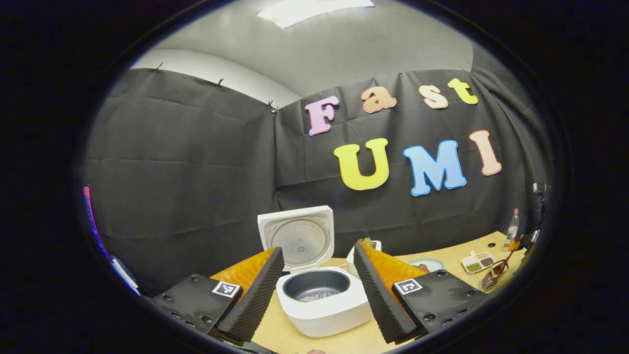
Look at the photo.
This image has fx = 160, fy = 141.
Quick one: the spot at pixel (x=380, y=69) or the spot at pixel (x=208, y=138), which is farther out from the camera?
the spot at pixel (x=380, y=69)

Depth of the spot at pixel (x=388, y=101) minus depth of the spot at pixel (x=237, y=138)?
-159 mm

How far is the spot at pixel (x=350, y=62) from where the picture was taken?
2027 mm

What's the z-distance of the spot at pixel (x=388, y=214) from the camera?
822 mm

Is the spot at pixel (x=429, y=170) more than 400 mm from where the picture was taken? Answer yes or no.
yes

